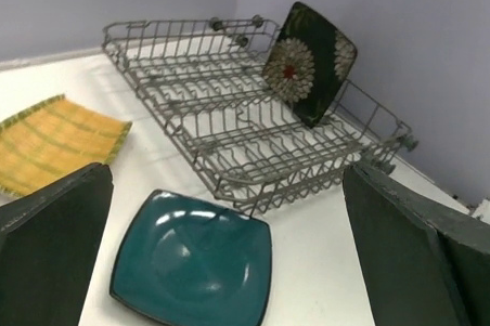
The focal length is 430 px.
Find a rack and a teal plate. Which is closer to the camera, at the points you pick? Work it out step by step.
Rack: at (193, 70), depth ≈ 89.3 cm
Teal plate: at (193, 262), depth ≈ 50.8 cm
Comparison: 50.8 < 89.3
Closer: teal plate
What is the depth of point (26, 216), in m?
0.095
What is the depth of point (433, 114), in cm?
84.4
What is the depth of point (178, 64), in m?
0.895
